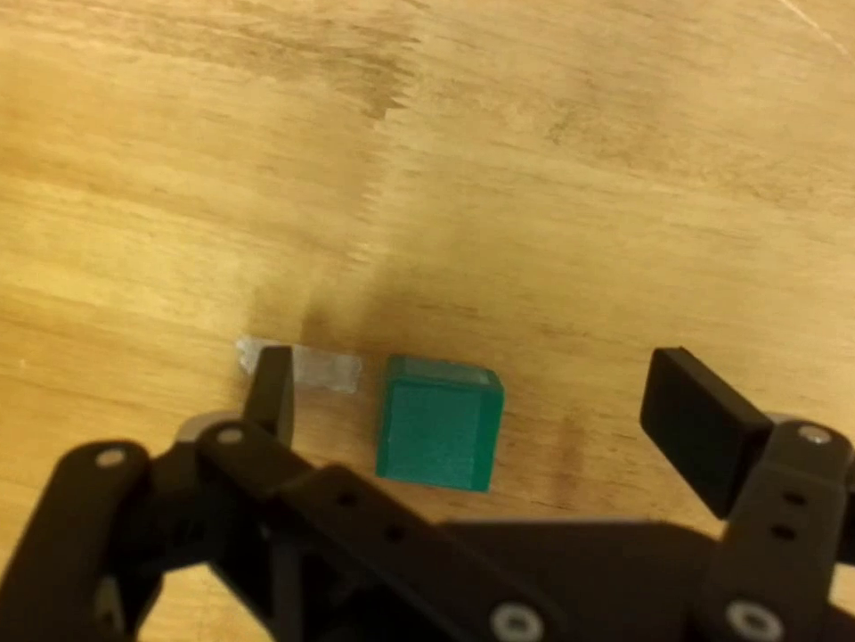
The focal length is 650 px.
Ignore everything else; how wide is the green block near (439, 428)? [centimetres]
3.4 centimetres
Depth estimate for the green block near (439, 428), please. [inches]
7.3 inches
